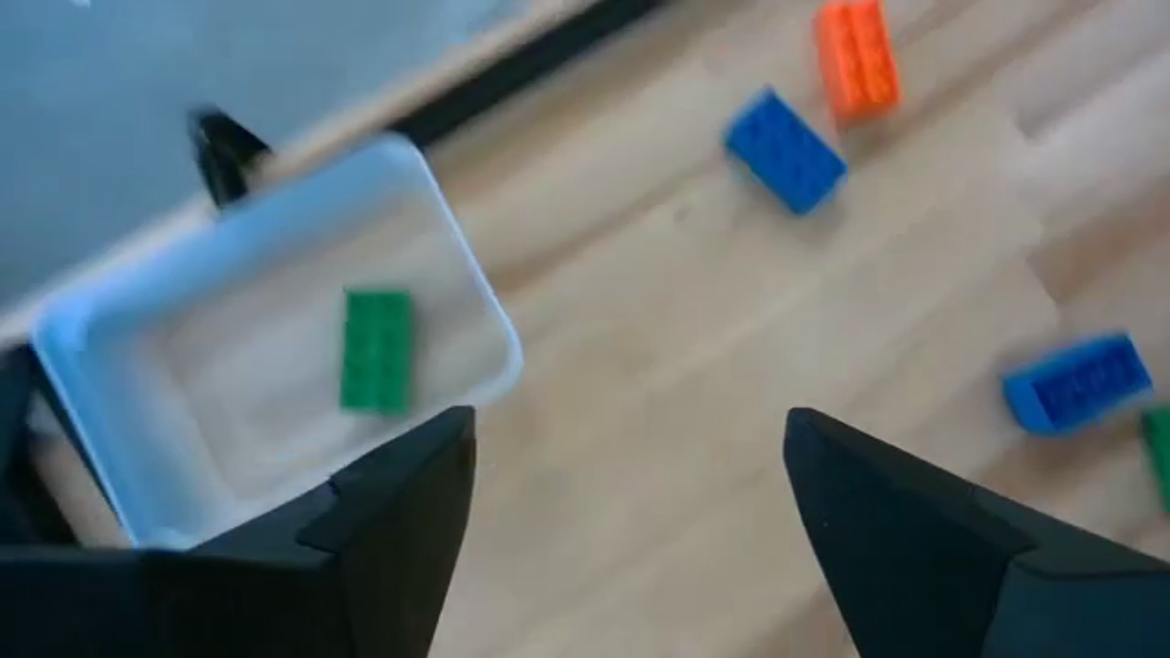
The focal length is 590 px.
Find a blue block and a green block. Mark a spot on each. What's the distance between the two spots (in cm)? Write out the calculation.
Blue block: pixel (794, 163), depth ~ 32.3 cm
Green block: pixel (379, 309), depth ~ 30.6 cm
Offset across the image ~ 23.5 cm
Depth offset = 32.3 - 30.6 = 1.7 cm
Distance = sqrt(offset across the image**2 + depth offset**2) = sqrt(23.5**2 + 1.7**2) = 23.6 cm
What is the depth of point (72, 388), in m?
0.271
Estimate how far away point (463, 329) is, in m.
0.326
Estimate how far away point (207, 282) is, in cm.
31.3
